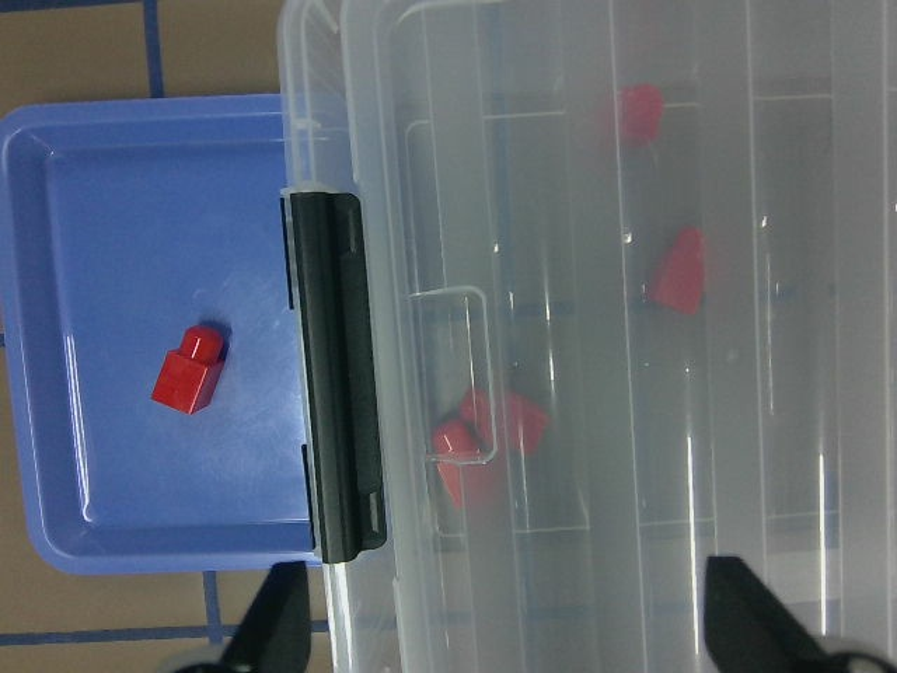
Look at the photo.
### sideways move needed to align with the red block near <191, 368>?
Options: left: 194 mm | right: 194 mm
left: 194 mm

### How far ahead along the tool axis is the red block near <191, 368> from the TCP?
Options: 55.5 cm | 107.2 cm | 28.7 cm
28.7 cm

